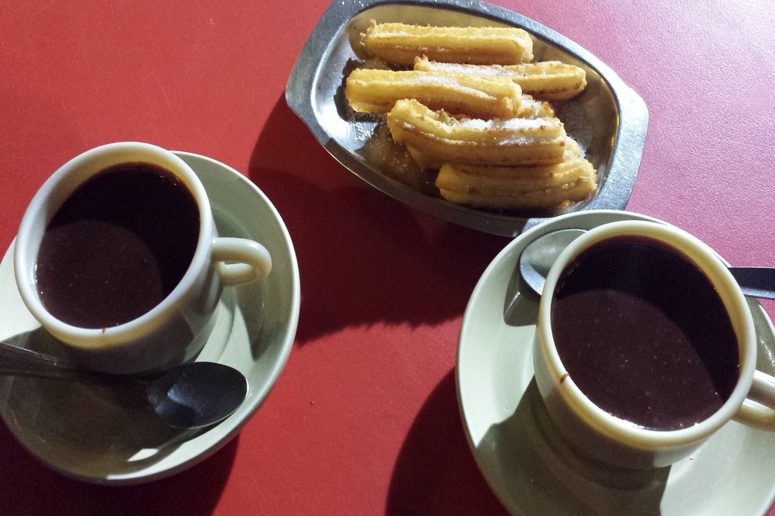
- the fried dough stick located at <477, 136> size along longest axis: 0.091 metres
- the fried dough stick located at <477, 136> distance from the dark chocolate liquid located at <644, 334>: 0.149 metres
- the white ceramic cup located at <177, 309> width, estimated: 0.085 metres
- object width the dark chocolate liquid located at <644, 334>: 0.078 metres
